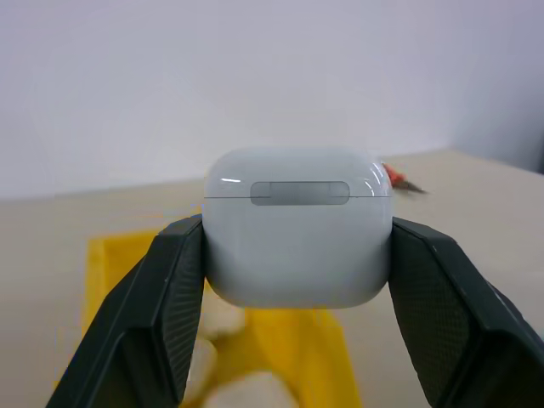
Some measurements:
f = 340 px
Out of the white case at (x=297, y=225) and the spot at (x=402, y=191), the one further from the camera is the spot at (x=402, y=191).
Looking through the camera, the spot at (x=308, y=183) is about eighty-seven millimetres away.
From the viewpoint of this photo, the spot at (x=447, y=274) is sixty-five millimetres away.
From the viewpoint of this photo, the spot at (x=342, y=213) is eighty-seven millimetres away.
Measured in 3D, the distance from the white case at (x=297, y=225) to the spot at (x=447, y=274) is thirty-six millimetres.
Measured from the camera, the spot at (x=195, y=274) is eighty-four millimetres away.
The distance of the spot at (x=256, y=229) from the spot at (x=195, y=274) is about nineteen millimetres.
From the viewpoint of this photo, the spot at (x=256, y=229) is eighty-seven millimetres away.
